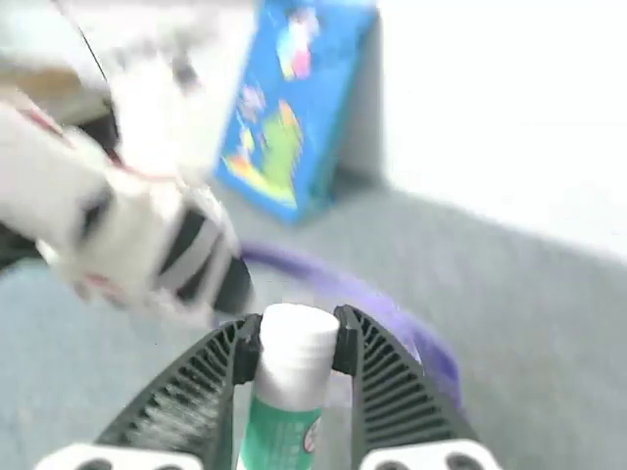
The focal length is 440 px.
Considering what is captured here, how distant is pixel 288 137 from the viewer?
1.865 feet

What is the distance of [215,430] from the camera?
3.16 inches

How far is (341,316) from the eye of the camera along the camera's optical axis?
12.8 cm

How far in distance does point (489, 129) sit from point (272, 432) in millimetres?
442

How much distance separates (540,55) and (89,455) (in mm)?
460

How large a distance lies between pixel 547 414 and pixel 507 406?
0.027m

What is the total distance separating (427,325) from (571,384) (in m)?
0.120

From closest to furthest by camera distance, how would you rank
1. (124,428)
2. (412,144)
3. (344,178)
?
1. (124,428)
2. (412,144)
3. (344,178)

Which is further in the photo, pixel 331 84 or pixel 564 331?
pixel 331 84

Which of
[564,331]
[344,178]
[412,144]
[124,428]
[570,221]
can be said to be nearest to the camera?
[124,428]

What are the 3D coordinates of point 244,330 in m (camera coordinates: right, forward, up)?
(-0.021, 0.117, -0.025)

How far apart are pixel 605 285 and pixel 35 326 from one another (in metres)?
0.576

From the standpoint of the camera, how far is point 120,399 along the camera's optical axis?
1.255 feet

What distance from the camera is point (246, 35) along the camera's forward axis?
62.2cm

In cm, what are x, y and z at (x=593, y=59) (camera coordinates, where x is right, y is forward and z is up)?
(23.3, 38.2, 15.3)

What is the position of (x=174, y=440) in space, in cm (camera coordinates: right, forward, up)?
(-2.6, 7.8, -3.6)

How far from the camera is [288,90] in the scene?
557 mm

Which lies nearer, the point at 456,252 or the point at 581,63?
the point at 581,63

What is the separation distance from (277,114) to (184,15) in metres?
0.265

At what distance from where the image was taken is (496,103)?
0.459m

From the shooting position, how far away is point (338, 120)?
0.532 metres

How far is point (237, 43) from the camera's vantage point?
64.2 centimetres

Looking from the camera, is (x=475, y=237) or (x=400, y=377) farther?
(x=475, y=237)
